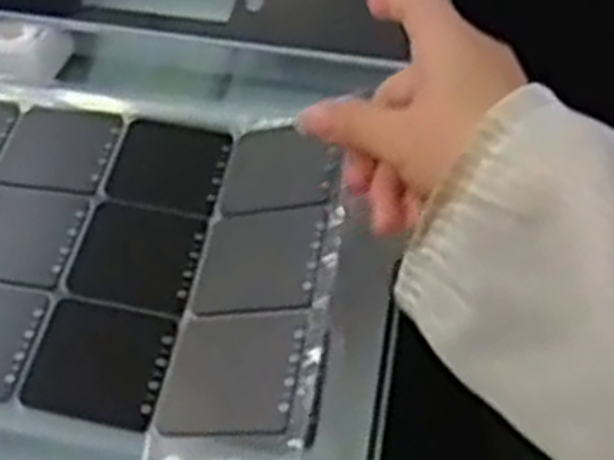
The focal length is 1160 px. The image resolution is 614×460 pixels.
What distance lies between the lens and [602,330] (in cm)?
40.8

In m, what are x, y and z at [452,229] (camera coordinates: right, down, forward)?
(0.051, -0.001, 0.436)

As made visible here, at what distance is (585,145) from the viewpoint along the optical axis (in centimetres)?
41.6

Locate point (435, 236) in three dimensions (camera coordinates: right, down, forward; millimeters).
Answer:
(45, 2, 443)

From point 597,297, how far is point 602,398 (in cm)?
3.5

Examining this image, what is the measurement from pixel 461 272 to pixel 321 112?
0.311ft

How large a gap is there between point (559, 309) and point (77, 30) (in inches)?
12.37

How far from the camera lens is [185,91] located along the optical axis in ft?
1.969

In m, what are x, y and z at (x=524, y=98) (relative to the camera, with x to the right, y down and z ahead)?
(0.074, -0.046, 0.425)

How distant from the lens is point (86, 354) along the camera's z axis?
20.03 inches

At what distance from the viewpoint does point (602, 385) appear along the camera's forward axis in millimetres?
415

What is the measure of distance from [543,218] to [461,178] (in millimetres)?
32

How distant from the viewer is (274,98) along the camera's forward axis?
58.1cm

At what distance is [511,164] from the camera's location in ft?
1.367

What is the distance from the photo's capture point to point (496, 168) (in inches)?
16.53

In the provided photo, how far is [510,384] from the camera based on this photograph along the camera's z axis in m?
0.446

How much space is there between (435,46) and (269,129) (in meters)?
0.102

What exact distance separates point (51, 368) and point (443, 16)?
0.221 m
